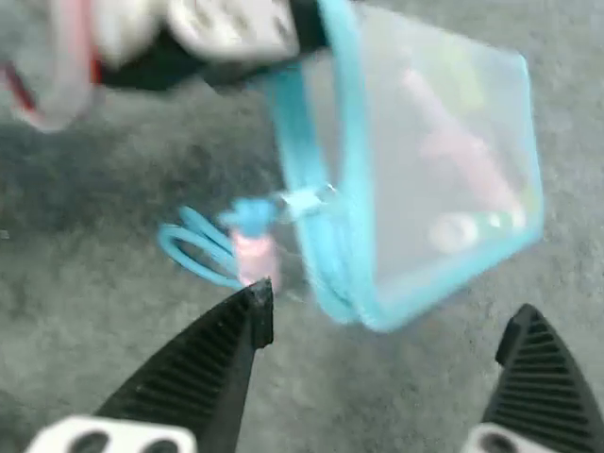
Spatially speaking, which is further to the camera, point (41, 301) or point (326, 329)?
point (326, 329)

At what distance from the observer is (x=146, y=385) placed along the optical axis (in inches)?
3.39

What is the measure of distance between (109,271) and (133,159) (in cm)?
6.0

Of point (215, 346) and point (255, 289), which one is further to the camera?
point (255, 289)

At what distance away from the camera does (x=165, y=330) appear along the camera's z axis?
224mm

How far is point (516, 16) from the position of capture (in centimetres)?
31.4

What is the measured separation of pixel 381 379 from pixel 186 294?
0.410 feet

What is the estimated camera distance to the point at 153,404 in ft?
0.27

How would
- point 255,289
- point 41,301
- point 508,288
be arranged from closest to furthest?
point 255,289, point 41,301, point 508,288

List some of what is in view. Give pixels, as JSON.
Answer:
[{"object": "pink tag", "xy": [253, 253]}, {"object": "pouch", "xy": [434, 160]}, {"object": "zipper slider", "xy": [307, 200]}]

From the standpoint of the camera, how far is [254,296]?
12.1 centimetres

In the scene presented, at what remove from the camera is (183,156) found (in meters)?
0.23

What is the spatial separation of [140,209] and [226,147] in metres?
0.06

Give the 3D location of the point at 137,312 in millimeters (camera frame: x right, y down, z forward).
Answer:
(-90, 45, 221)

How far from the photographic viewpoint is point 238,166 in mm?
243

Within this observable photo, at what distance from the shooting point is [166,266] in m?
0.23

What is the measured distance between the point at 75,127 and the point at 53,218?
0.05m

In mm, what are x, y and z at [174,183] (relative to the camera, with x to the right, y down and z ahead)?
(-75, -24, 233)
